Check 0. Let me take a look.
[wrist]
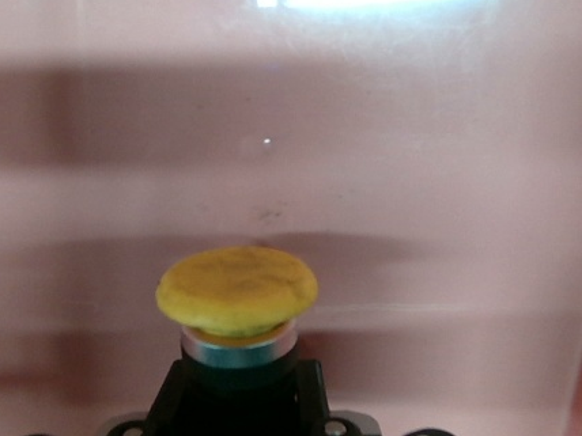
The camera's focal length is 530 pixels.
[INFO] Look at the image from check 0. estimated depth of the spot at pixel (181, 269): 14.2 cm
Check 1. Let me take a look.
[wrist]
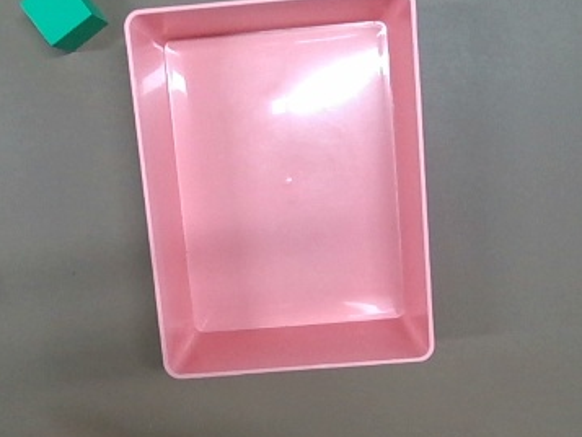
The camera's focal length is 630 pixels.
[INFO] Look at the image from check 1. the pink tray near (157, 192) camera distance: 57.7 cm
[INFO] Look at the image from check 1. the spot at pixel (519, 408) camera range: 66.2 cm
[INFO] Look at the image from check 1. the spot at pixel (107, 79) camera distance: 62.4 cm
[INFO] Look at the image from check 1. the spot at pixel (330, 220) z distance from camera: 63.9 cm
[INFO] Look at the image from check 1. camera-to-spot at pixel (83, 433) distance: 68.0 cm
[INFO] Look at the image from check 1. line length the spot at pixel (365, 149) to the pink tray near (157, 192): 20.8 cm
